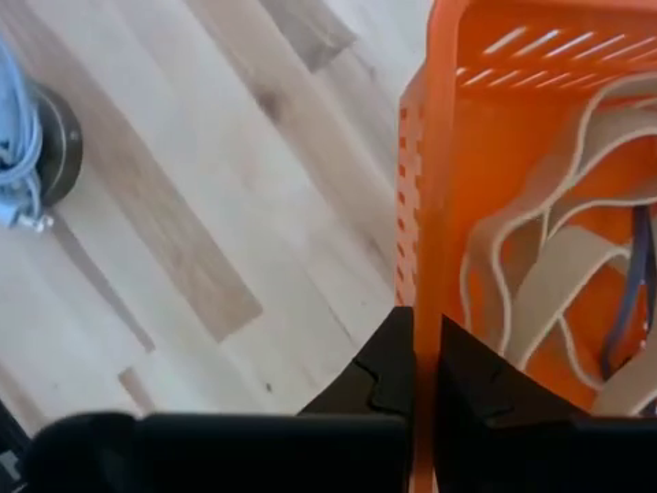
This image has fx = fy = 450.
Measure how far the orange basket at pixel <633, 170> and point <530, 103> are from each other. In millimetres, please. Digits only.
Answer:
52
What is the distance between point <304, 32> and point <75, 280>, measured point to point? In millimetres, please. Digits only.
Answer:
261
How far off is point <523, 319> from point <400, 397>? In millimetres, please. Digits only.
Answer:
112
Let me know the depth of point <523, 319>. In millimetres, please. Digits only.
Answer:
156
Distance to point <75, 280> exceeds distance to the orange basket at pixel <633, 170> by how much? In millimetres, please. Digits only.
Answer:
207
